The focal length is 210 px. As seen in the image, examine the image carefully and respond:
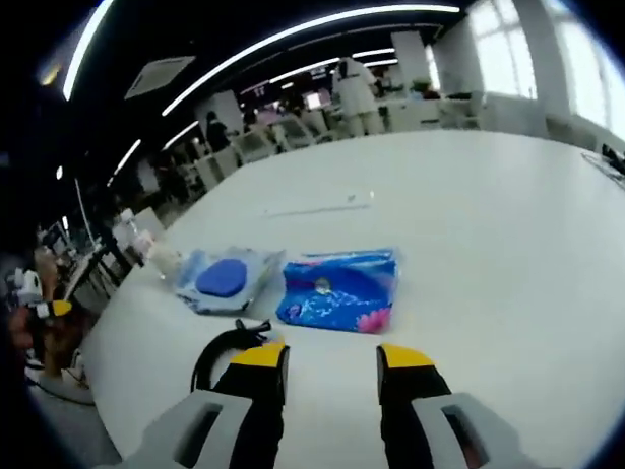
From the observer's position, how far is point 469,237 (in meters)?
0.23

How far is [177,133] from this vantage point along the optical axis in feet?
12.50

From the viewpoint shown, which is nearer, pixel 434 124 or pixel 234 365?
pixel 234 365

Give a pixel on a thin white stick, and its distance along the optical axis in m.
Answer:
(317,207), 0.420 m

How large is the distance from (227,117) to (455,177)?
483.6 cm

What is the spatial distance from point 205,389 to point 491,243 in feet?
1.26

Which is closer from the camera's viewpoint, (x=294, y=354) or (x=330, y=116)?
(x=294, y=354)

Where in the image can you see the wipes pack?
(224, 280)

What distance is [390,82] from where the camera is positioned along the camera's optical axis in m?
3.53

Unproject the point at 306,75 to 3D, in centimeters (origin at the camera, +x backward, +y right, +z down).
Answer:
(-247.3, -12.9, -227.4)

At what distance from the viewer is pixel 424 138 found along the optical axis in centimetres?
63.3

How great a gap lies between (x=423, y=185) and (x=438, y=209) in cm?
9.3

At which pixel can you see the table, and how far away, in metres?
(500,255), 0.190 metres

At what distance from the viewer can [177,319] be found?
0.926 ft

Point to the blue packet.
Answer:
[340,300]

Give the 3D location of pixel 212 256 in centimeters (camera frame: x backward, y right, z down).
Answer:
(-38.2, -19.1, 4.0)

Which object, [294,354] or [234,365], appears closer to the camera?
[234,365]

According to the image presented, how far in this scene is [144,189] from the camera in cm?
353.6

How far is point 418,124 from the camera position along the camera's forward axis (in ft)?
7.65

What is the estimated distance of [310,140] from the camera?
8.097 feet

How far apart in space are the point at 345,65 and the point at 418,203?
2.43 metres
